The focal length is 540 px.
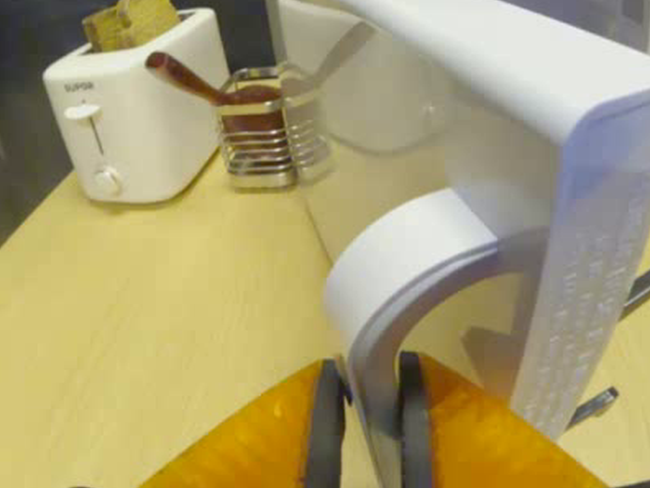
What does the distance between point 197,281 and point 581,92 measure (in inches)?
15.19

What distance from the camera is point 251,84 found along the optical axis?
0.51 m

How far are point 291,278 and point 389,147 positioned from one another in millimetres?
267

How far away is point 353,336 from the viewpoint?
0.401ft

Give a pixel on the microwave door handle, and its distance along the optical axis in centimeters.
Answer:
(389, 290), 11.8 centimeters

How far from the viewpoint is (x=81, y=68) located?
0.44 meters

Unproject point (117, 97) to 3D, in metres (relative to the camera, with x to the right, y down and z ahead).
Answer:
(-0.200, -0.148, 0.452)

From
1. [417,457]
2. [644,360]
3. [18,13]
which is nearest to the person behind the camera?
[417,457]

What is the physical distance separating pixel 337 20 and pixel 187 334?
0.29 meters

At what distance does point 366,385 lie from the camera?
0.429 ft

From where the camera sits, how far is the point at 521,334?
11.9cm

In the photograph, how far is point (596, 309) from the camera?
12.1cm

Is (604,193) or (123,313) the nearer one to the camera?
(604,193)

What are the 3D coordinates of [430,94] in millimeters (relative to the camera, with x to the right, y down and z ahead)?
(26, -42, 124)

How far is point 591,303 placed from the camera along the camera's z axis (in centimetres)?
11.8

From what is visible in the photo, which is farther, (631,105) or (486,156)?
(486,156)

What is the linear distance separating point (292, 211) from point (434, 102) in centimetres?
37.9

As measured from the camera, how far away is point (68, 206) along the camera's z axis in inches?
21.02

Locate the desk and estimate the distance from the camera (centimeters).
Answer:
[104,347], 37.3 centimeters
